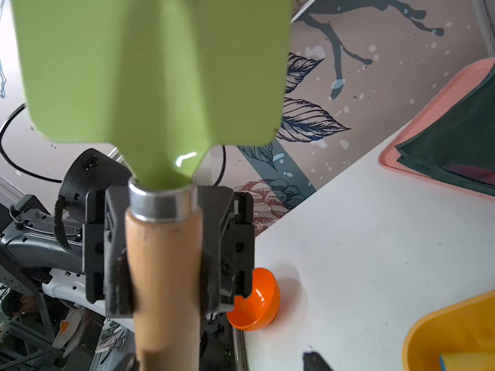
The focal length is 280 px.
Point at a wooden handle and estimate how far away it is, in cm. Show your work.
Position in the image: (174, 370)
Edge pixels: (133, 315), (199, 313)
Apparent span = sqrt((199 - 133)**2 + (315 - 313)**2) = 66 px
Actual span ~ 2.2 cm
Distance = focal length * actual span / apparent span = 280 * 2.2 / 66 = 9.3 cm
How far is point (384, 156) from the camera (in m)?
0.565
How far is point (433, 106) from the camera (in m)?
0.563
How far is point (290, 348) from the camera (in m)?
0.440
